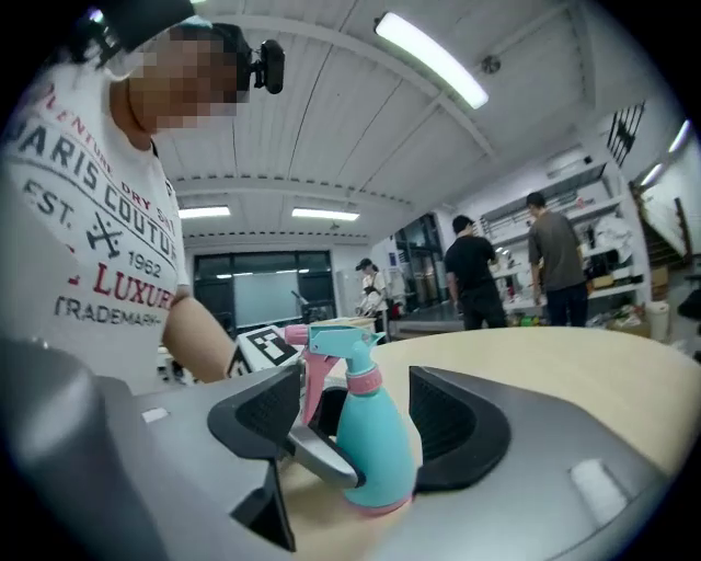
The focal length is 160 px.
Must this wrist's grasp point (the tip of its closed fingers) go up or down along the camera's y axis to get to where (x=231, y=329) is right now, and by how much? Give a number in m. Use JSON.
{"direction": "down", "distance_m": 0.992}

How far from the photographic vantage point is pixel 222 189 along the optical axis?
1.702 metres

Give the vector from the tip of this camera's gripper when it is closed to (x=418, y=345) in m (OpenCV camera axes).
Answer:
(0.284, 0.196, 0.515)

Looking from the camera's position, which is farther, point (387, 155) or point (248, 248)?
point (248, 248)

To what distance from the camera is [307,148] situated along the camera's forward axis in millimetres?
1665

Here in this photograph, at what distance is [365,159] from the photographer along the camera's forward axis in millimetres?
1989

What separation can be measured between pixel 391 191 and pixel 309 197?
1.505m

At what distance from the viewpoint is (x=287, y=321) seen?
3.923 m

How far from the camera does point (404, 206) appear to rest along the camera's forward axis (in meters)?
3.194

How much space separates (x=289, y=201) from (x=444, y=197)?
284.4 centimetres

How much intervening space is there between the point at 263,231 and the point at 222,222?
0.918 meters

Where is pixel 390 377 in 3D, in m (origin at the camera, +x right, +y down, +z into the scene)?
(0.113, 0.265, 0.428)

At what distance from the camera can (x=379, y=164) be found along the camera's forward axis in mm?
2123

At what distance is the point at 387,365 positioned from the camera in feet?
1.679

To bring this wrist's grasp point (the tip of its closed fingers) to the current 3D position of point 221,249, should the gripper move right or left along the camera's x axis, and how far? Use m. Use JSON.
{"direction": "left", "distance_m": 2.979}

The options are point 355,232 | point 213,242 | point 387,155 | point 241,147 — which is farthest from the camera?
point 355,232

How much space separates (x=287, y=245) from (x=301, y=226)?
2.234 feet

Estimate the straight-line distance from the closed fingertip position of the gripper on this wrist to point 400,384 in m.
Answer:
0.374

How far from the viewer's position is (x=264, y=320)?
3.680m

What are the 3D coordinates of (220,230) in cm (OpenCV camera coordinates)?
(-276.9, -114.6, 291.3)

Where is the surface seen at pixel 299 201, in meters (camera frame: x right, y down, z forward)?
(-0.912, -1.488, 2.709)

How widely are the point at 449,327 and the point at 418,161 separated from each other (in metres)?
2.888

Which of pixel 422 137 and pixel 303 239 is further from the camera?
pixel 303 239

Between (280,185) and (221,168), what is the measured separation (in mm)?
845

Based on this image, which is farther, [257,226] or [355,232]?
[355,232]

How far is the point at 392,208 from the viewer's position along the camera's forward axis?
3.093m

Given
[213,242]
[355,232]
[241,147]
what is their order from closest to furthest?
[241,147] < [213,242] < [355,232]
